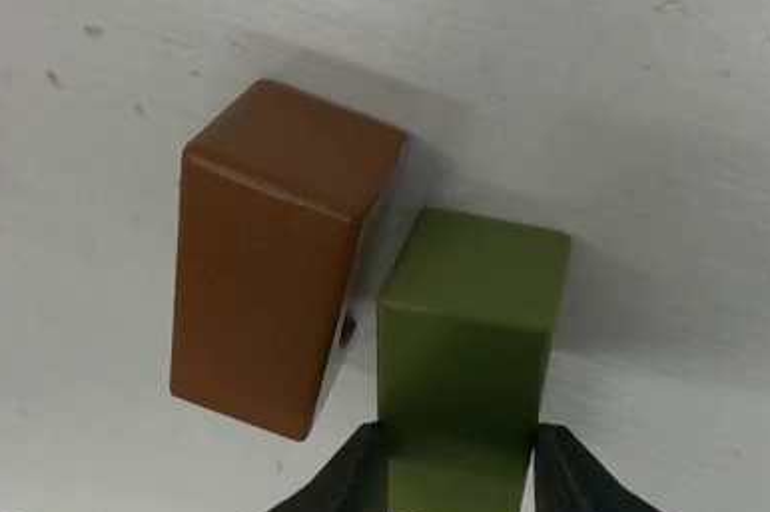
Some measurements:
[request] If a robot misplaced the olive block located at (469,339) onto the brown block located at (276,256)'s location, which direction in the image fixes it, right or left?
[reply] Right.
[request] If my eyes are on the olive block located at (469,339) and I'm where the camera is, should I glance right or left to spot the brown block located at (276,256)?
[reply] Left.
